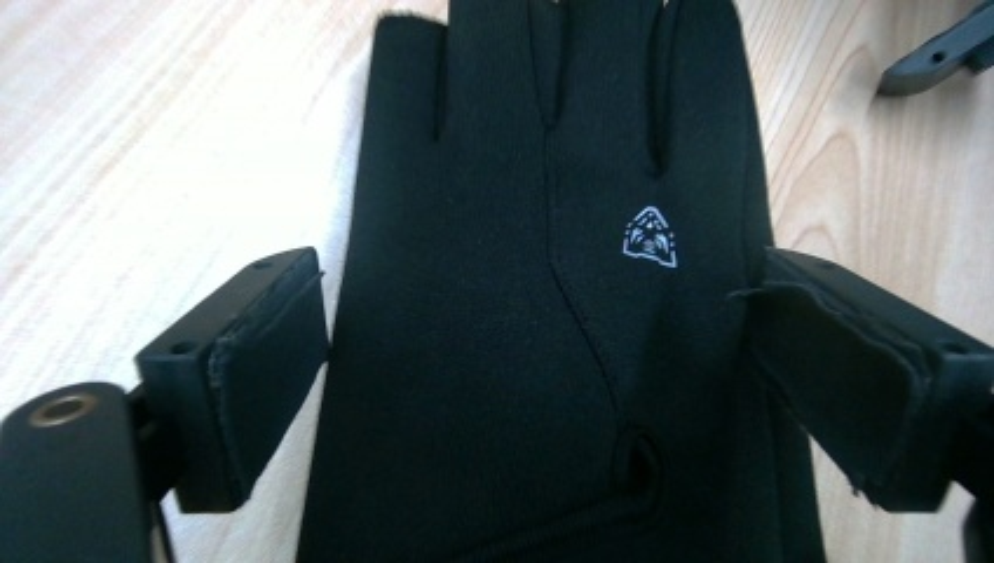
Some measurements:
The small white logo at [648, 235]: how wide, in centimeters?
roughly 1cm
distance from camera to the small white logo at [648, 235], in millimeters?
roughly 124mm
